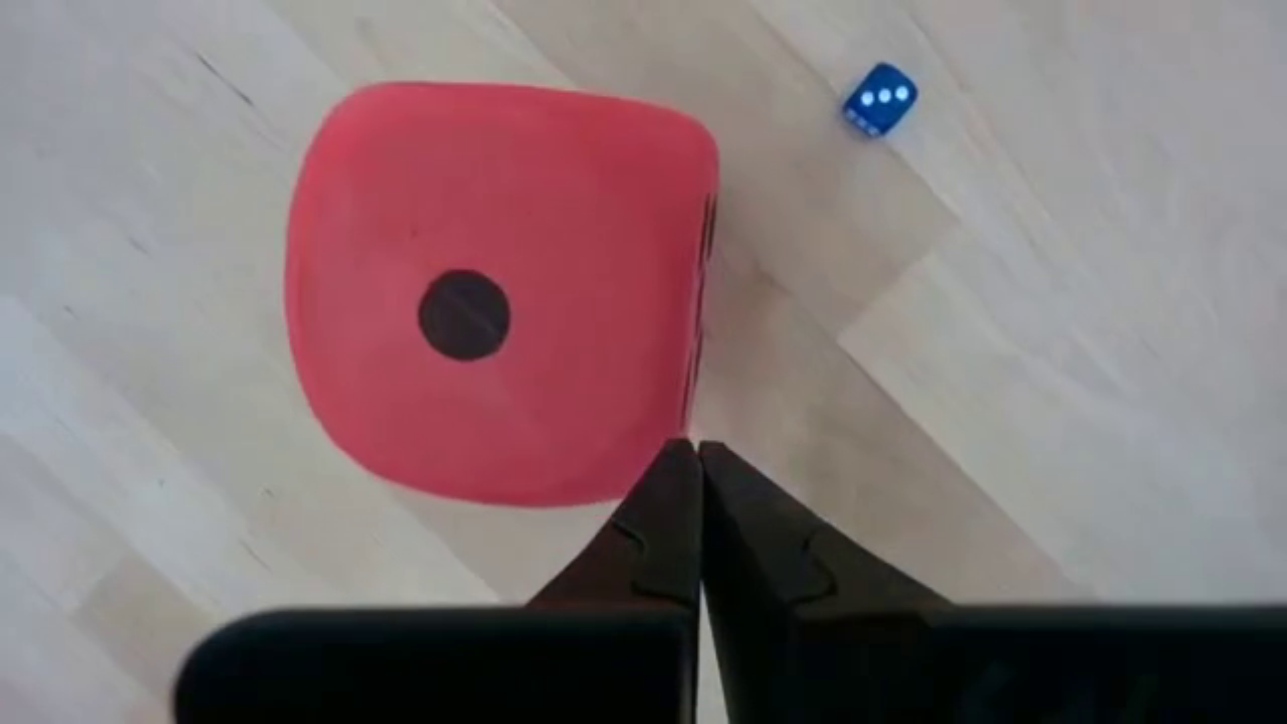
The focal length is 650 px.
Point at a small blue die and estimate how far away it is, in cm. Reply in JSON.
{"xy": [881, 99], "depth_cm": 16.4}
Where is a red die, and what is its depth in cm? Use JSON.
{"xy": [503, 212], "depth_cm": 11.6}
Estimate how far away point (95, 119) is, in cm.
21.0
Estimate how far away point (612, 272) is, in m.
0.119
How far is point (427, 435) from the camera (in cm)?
12.6
